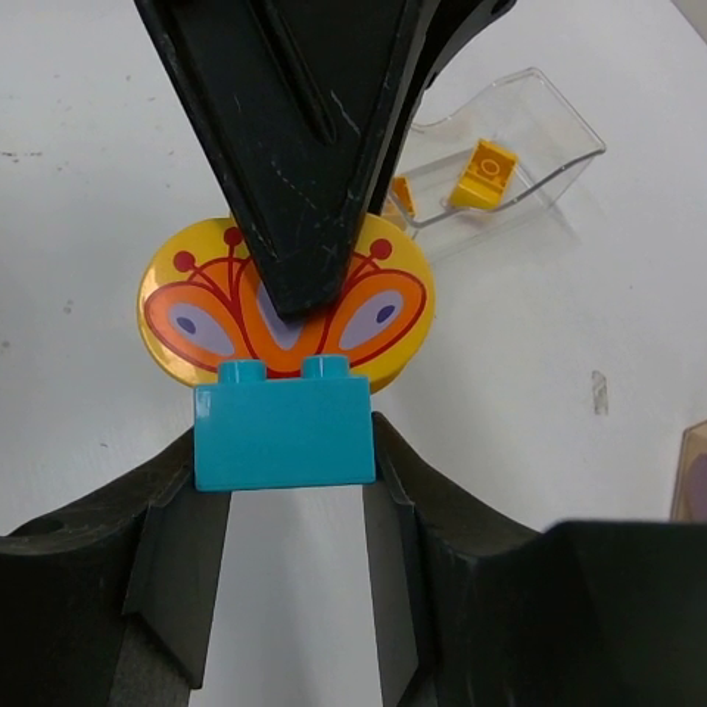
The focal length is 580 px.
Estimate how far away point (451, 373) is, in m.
0.364
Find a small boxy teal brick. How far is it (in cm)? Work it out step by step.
Location: (280, 427)
Opposite edges: (195, 428), (371, 418)
Span in the image = √((371 − 195)² + (428 − 418)²) = 176 px
True span ≈ 3.3 cm
Depth = focal length × true span / span in the image = 580 × 3.3 / 176 = 10.9 cm
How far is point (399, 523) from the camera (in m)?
0.079
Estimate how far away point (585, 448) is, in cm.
35.7
